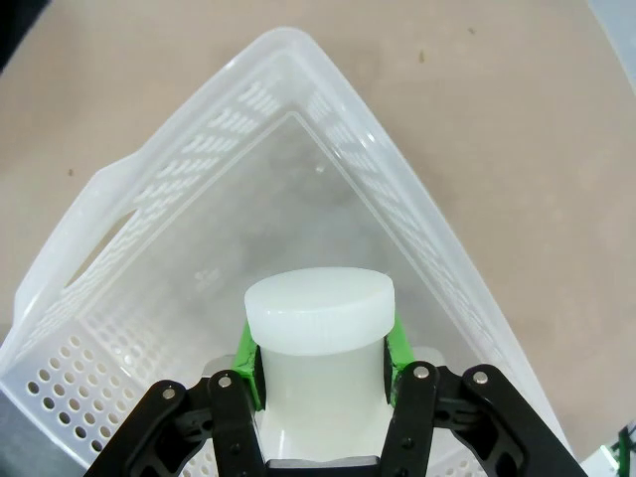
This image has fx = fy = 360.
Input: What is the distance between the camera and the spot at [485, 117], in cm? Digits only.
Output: 16.1
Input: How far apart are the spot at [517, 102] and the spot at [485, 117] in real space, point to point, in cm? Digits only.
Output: 2.2
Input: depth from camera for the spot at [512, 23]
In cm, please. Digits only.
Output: 14.4
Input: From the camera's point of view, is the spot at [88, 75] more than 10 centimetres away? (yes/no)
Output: yes
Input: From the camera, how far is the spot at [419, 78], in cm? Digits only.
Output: 15.5
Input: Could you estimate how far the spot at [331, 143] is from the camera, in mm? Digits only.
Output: 164
